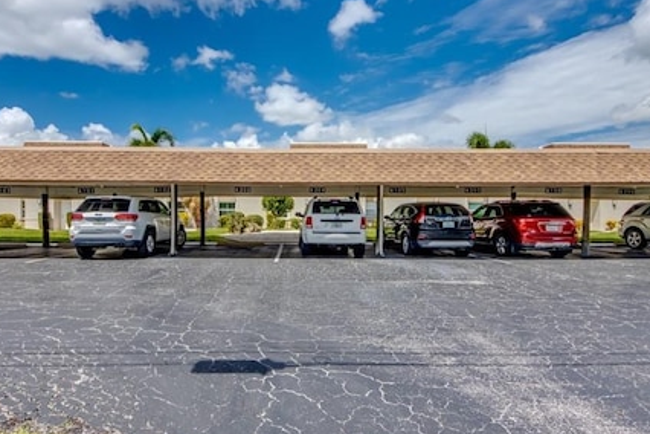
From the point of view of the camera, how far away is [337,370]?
4746mm

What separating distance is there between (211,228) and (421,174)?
21214 millimetres

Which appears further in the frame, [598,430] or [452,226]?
[452,226]

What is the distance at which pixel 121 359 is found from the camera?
16.1 ft

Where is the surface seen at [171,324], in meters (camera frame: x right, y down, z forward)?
(-2.17, 1.52, 6.31)

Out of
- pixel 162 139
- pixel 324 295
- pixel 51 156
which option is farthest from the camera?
pixel 162 139

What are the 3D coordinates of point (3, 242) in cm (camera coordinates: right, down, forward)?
(-1424, 112, 1928)

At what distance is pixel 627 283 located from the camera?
10079 mm

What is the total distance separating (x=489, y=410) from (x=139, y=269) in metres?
9.52

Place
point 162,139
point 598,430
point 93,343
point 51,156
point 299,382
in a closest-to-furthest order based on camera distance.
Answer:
point 598,430
point 299,382
point 93,343
point 51,156
point 162,139

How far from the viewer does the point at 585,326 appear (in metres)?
6.61

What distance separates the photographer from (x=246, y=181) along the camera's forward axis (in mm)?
13735

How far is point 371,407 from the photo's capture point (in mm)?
3949

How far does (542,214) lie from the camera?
14193 mm

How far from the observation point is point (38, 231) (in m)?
25.7

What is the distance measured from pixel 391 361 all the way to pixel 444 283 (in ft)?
16.6

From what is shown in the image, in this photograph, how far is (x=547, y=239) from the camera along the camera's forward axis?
14053 millimetres

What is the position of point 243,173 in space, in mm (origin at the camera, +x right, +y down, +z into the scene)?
(-2530, -1330, 13836)

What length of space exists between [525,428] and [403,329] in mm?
2718

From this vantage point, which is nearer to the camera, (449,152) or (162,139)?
(449,152)

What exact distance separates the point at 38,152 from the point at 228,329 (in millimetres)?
10999

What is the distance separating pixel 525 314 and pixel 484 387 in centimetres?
320

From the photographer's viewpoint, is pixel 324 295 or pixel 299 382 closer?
pixel 299 382
